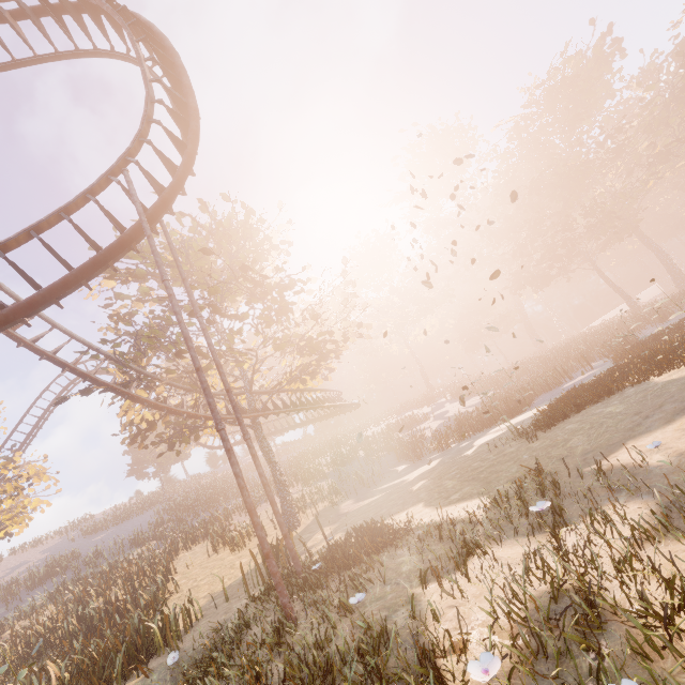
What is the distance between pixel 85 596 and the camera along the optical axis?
63.1ft

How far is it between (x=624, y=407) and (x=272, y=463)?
16.2m

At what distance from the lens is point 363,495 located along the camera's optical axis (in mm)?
18656

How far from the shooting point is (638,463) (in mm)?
6055

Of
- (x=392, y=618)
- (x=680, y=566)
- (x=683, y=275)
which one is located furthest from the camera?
(x=683, y=275)

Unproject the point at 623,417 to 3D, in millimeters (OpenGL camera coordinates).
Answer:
(6825, -1833, -8320)

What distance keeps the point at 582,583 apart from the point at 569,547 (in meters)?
1.79

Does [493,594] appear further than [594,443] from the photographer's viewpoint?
No

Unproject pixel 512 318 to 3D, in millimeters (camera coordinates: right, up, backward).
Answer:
(26964, 3828, -54438)

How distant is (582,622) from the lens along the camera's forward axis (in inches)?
128

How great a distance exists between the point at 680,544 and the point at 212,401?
24.5 ft

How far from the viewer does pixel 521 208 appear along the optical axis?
44.7 metres

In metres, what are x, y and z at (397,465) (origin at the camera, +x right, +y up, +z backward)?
(3.56, -7.92, -22.12)

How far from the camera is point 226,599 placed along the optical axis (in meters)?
11.6

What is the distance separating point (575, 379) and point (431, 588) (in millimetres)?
21196

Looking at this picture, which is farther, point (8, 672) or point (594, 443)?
point (8, 672)

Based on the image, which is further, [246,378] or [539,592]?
[246,378]

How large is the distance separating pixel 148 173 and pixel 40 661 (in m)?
21.0

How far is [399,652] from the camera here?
381 centimetres

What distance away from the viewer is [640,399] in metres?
8.76

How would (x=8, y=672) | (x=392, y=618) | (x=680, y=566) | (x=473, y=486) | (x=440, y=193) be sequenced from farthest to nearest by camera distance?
(x=440, y=193), (x=8, y=672), (x=473, y=486), (x=392, y=618), (x=680, y=566)

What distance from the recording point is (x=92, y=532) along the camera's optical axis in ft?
146

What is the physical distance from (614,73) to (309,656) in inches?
2756
